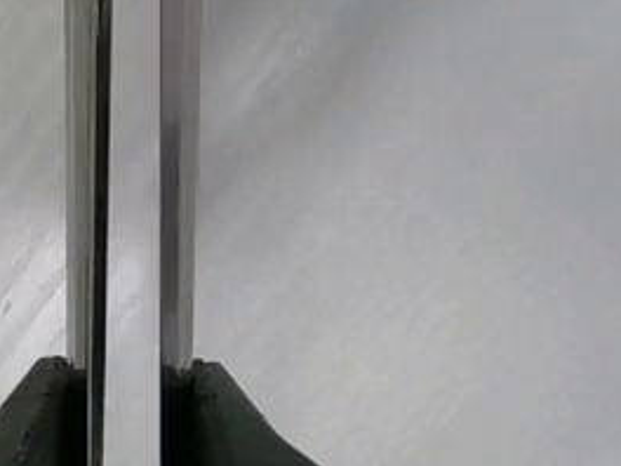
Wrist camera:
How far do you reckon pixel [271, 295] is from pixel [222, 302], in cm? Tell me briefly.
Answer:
Approximately 1 cm.
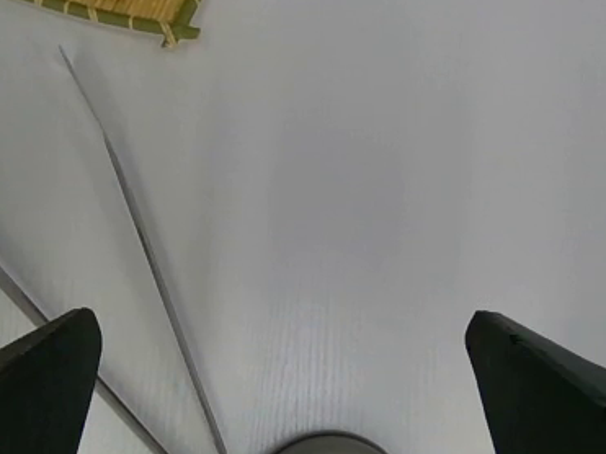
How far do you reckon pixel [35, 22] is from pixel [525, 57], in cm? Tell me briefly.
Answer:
Approximately 31 cm.
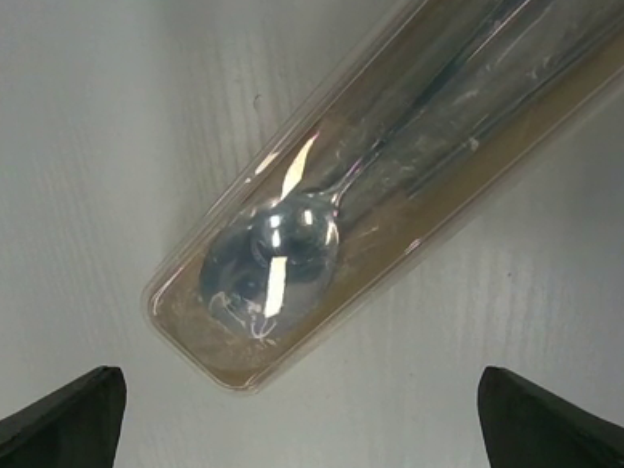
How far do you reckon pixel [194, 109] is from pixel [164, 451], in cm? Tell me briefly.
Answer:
Approximately 14 cm.
